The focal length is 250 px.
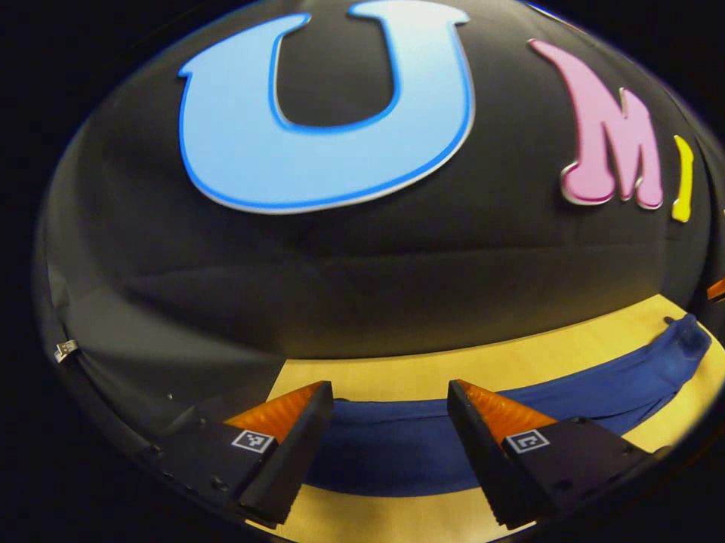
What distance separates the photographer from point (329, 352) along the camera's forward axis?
16.74 inches

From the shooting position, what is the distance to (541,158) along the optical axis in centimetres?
17.4

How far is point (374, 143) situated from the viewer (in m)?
0.185

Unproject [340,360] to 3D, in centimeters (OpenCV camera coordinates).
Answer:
(-4.8, 20.3, 46.4)

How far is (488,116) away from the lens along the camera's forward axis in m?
0.157

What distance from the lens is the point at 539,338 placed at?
1.324 feet

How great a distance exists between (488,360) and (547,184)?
1.217 feet

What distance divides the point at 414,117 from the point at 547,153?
0.145m

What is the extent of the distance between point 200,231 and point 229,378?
36.3 cm

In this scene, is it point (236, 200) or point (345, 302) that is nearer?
point (236, 200)

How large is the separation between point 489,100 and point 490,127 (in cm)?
3.3

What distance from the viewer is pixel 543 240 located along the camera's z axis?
23.9cm

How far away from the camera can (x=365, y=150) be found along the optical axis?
189 mm

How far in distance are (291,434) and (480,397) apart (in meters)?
0.104

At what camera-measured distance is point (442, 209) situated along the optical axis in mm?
225

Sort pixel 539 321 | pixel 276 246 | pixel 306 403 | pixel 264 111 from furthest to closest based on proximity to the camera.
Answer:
pixel 539 321
pixel 276 246
pixel 264 111
pixel 306 403

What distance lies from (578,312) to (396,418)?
0.422 m

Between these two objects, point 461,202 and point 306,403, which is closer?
point 306,403

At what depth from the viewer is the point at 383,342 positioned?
1.295ft

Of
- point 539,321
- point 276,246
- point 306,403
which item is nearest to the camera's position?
point 306,403

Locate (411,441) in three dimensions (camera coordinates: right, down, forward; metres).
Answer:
(0.059, 0.275, 0.262)

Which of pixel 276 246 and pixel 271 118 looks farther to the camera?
pixel 276 246

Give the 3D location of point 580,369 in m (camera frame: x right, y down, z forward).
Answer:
(0.410, 0.219, 0.289)
